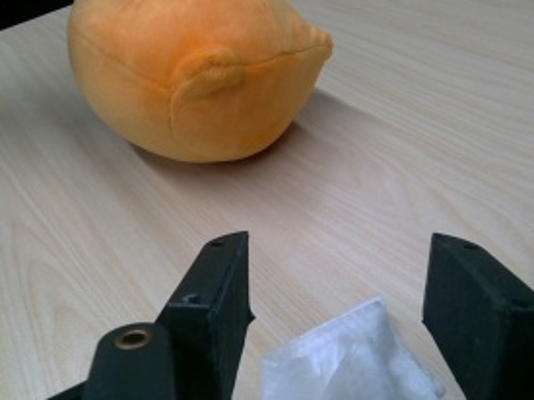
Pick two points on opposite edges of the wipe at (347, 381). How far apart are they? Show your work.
True size ≈ 6.3 cm
Opposite edges: (263, 381), (435, 381)
Size in the image = 435 − 263 = 172 px
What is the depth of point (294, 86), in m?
0.23
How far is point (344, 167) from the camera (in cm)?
25.3
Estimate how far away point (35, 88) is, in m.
0.38
